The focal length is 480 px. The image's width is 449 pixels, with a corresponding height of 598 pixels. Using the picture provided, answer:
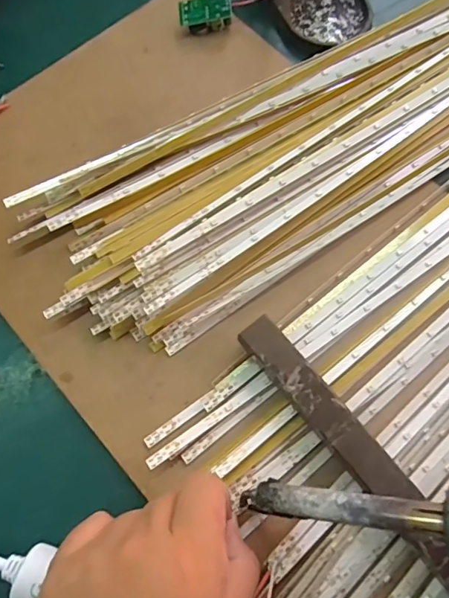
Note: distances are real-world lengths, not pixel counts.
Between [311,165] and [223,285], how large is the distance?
0.309 feet

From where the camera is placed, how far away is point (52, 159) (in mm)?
328

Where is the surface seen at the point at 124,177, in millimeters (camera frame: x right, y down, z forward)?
(-63, -77, 304)

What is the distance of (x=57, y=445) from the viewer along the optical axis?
10.60 inches

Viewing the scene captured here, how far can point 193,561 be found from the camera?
0.643 feet

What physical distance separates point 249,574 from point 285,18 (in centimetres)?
36.3

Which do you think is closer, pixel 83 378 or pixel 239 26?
pixel 83 378

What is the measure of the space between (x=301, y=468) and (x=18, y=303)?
0.632 feet

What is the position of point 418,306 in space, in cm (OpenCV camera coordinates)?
(11.7, 0.5, 28.9)

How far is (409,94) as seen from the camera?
318 millimetres

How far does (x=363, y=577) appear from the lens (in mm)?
246

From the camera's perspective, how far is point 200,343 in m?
0.285

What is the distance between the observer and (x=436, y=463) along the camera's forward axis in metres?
0.261

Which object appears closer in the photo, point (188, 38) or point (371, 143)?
point (371, 143)

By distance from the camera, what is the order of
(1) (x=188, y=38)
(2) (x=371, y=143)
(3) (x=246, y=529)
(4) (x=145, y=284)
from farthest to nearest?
(1) (x=188, y=38)
(2) (x=371, y=143)
(4) (x=145, y=284)
(3) (x=246, y=529)

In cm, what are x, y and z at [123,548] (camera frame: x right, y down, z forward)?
(-4.2, 10.2, 19.9)

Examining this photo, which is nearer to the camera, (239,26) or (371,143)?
(371,143)

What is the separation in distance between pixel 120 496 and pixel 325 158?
0.231 m

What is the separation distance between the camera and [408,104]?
1.024ft

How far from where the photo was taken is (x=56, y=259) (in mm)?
302

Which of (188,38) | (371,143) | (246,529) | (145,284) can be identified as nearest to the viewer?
(246,529)

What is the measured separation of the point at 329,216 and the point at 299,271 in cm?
4.1

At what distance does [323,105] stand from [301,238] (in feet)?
0.314
